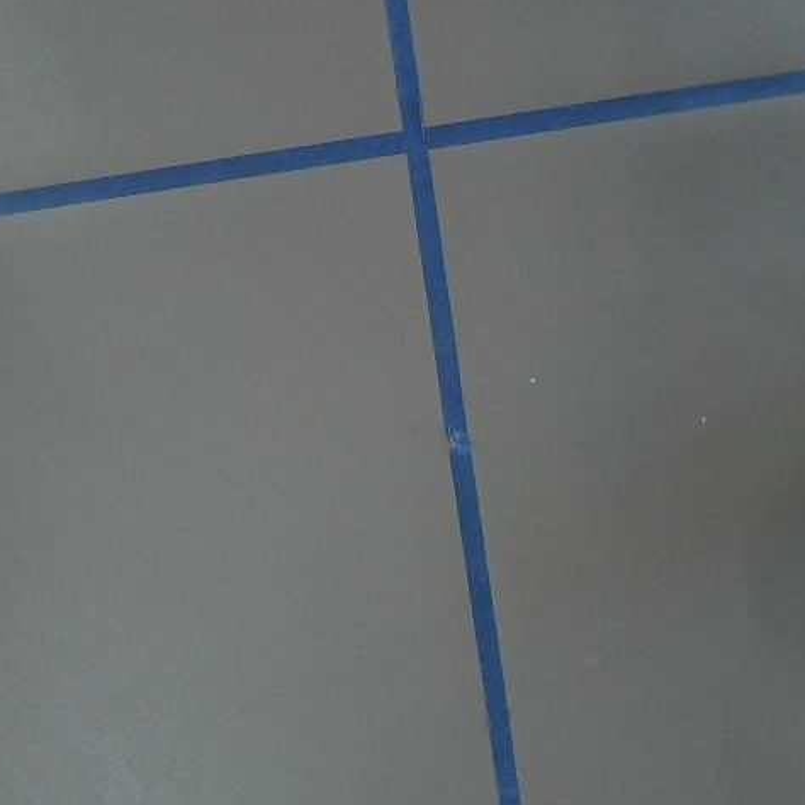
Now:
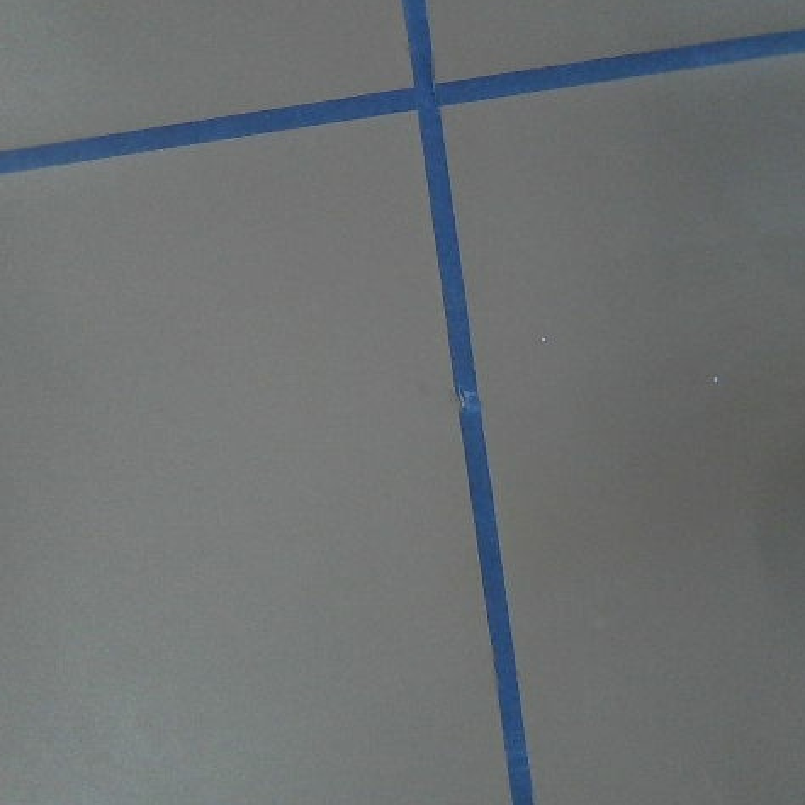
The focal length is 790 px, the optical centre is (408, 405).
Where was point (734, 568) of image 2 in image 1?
[723, 606]
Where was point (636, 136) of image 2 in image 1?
[623, 179]
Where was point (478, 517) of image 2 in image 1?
[468, 557]
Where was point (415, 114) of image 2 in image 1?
[404, 157]
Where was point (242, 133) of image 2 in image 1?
[231, 176]
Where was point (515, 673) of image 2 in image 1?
[506, 711]
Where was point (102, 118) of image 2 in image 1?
[91, 161]
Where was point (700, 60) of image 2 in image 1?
[687, 103]
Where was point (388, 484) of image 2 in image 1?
[378, 525]
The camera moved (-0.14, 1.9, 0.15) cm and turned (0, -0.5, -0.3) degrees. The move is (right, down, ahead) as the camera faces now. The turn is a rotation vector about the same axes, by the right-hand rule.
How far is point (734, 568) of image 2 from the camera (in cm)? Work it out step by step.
Same point in image 1: (723, 606)
Lens distortion: small
Without the rotation = (723, 606) rotated by (0, 0.5, 0.3) degrees = (730, 608)
Shift in y = 608 - 568 = 40 px
Pixels from centre = 608 - 405 = 203 px
Depth = (focal length * move down - pixels from centre * move ahead) / shift = (790 * 1.9 - 203 * 0.15) / 40 = (1501 - 30.45) / 40 = 1470.55 / 40 = 36.8 cm
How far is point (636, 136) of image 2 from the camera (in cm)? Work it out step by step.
Same point in image 1: (623, 179)
Lens distortion: small
Without the rotation = (623, 179) rotated by (0, 0.5, 0.3) degrees = (632, 180)
Shift in y = 180 - 136 = 44 px
Pixels from centre = 180 - 405 = -225 px
Depth = (focal length * move down - pixels from centre * move ahead) / shift = (790 * 1.9 - (-225) * 0.15) / 44 = (1501 - (-33.75)) / 44 = 1534.75 / 44 = 34.9 cm
